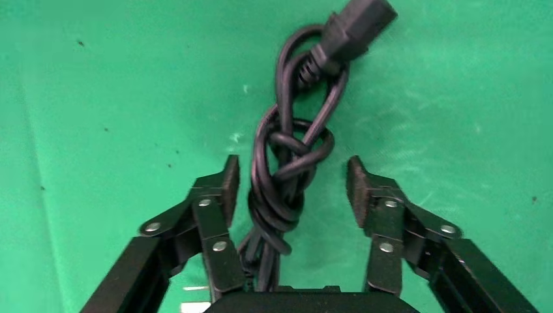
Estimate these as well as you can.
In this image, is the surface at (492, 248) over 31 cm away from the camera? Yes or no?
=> No
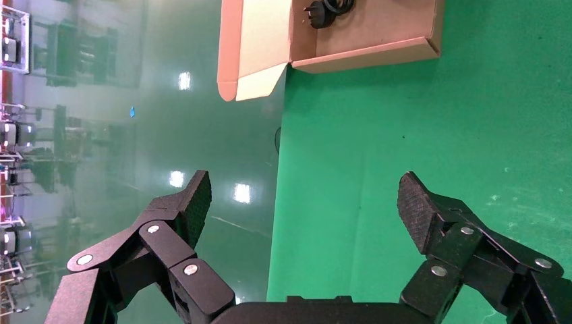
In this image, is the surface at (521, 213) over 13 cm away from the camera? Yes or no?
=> Yes
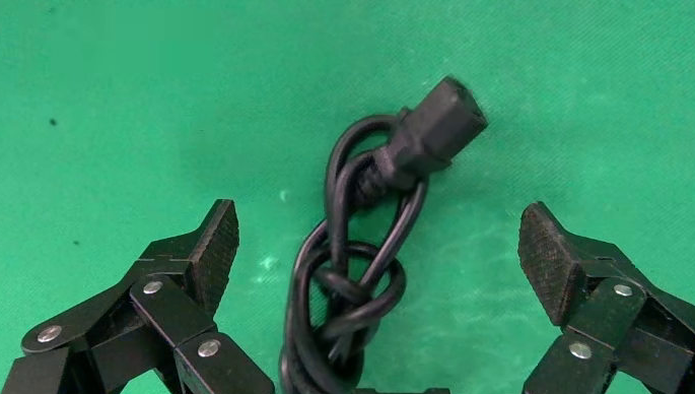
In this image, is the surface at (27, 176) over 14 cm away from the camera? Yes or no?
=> Yes
